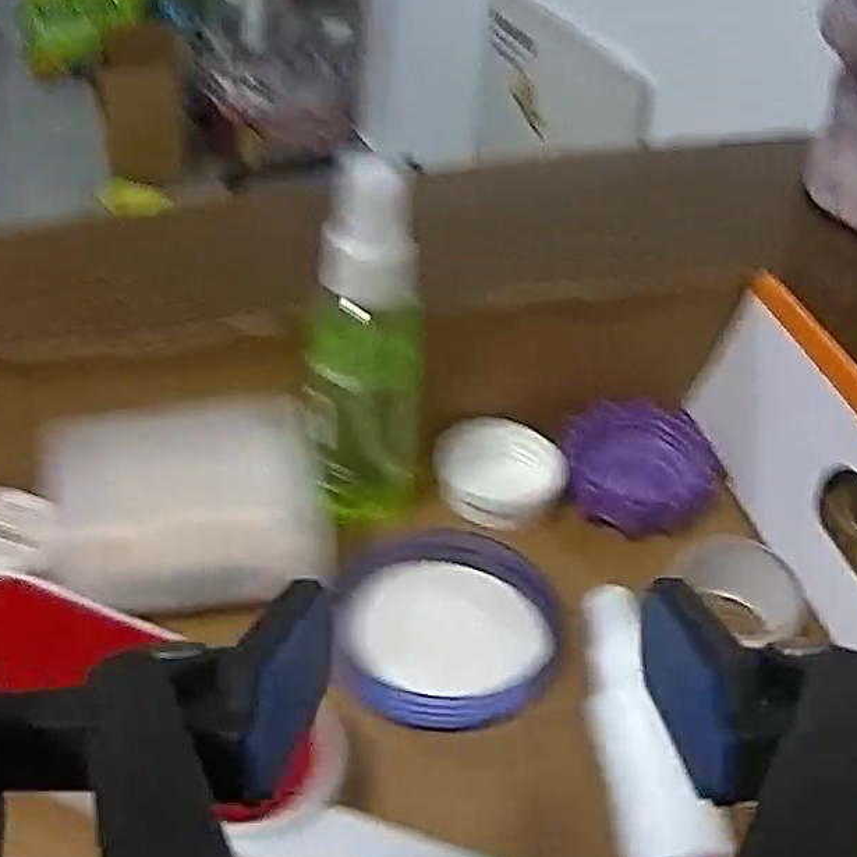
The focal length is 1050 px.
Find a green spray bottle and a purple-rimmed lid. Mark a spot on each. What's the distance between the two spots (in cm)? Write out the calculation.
Green spray bottle: at (364, 393), depth ≈ 31.6 cm
Purple-rimmed lid: at (448, 630), depth ≈ 31.4 cm
Offset across the image ≈ 7.7 cm
Depth offset = 31.6 − 31.4 = 0.2 cm
Distance = √(offset across the image² + depth offset²) = √(7.7² + 0.2²) = 7.7 cm
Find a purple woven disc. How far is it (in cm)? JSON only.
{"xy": [643, 463], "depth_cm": 35.7}
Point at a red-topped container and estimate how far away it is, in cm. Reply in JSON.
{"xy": [22, 637], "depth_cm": 25.8}
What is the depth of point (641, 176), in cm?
59.3
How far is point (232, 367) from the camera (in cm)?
32.7
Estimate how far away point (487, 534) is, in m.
0.349
